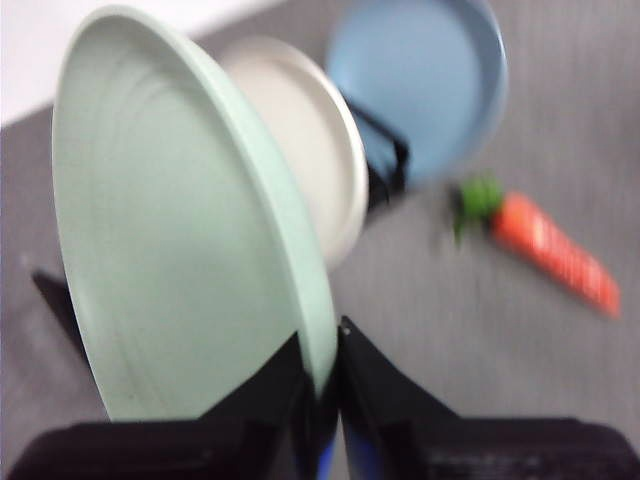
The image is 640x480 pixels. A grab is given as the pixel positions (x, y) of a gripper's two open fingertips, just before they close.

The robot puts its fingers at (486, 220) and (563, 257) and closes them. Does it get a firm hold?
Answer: No

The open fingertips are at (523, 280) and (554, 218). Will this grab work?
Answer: Yes

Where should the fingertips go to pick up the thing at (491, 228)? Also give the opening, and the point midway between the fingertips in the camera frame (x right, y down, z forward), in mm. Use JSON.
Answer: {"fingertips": [[503, 266], [543, 212]], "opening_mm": 78, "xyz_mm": [192, -2, 446]}

